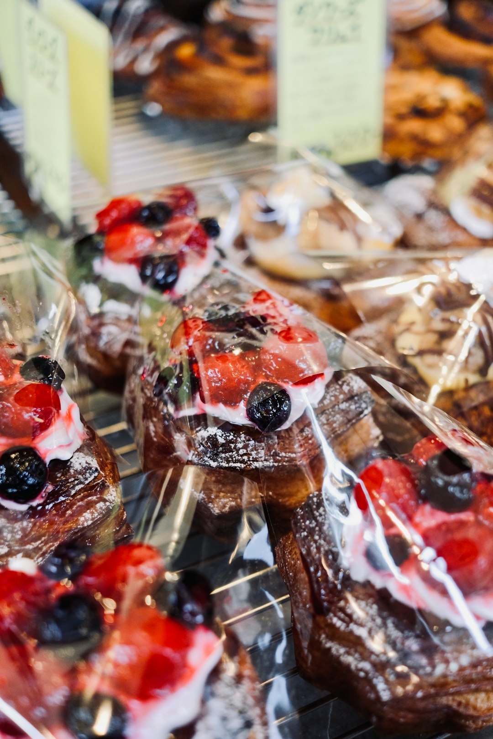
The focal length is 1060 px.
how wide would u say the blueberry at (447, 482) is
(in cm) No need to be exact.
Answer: Close to 2 cm.
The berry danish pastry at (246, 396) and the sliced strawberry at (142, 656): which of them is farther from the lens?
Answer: I'd go with the berry danish pastry.
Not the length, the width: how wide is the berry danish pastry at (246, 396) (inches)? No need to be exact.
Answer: Probably around 3 in.
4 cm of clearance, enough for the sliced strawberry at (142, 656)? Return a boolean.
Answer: true
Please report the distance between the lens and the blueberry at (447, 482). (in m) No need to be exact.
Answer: Estimated at 0.34 m.
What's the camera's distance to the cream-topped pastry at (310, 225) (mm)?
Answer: 515 mm from the camera.
